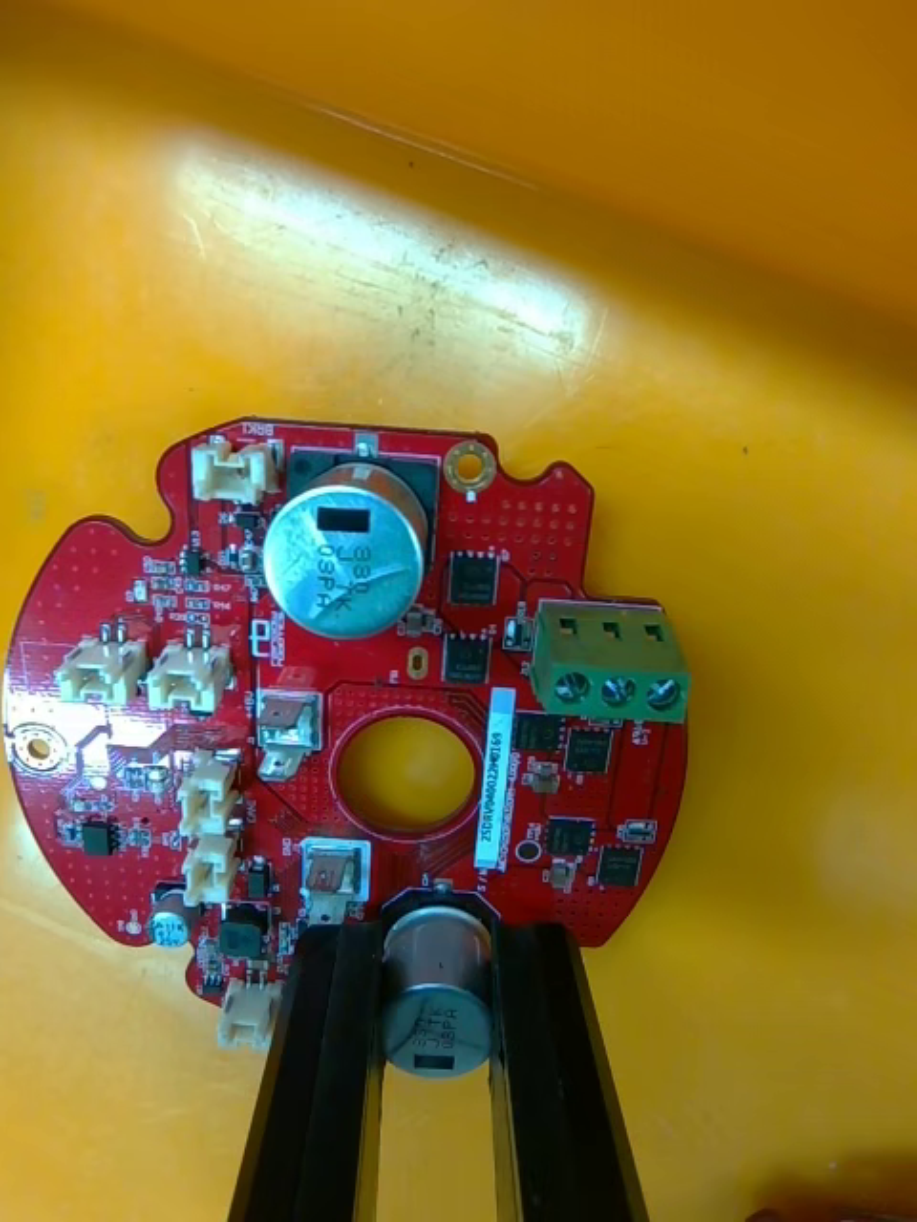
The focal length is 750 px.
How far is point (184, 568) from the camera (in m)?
0.102
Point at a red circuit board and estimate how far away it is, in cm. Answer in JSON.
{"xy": [574, 802], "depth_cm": 10.4}
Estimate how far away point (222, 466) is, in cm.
9.5
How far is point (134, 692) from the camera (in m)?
0.104
